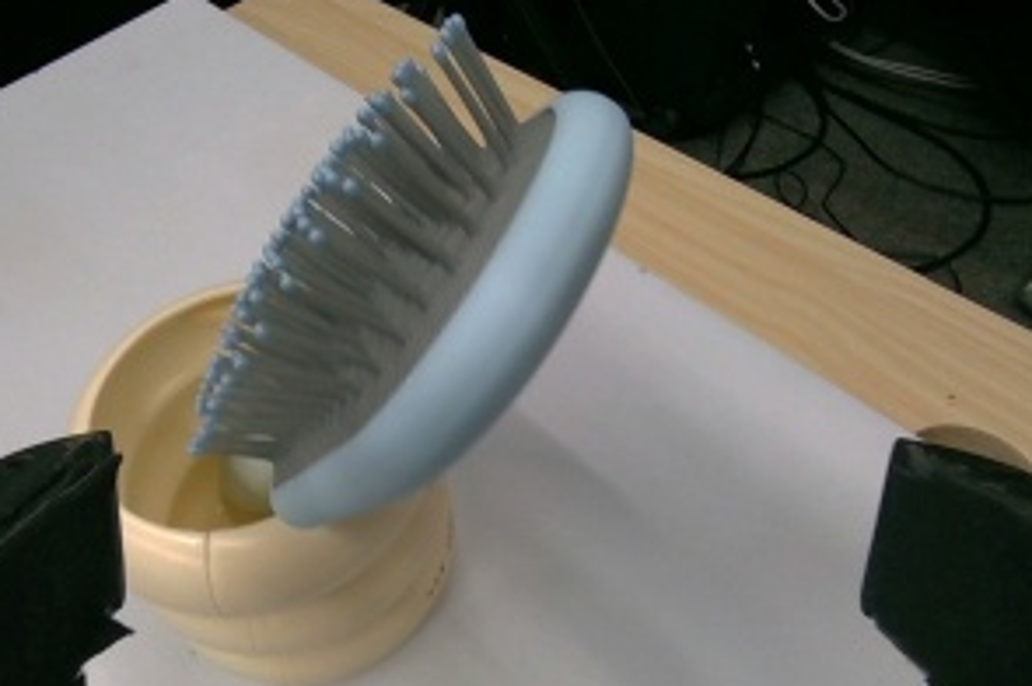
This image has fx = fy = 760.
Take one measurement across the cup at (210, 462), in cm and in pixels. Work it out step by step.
Physical size ≈ 12.3 cm
Edges: (106, 364), (401, 644)
Size in pixels = √((401 - 106)² + (644 - 364)²) = 407 px
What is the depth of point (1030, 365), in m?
0.314
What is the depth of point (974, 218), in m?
1.236
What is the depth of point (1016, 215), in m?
1.226
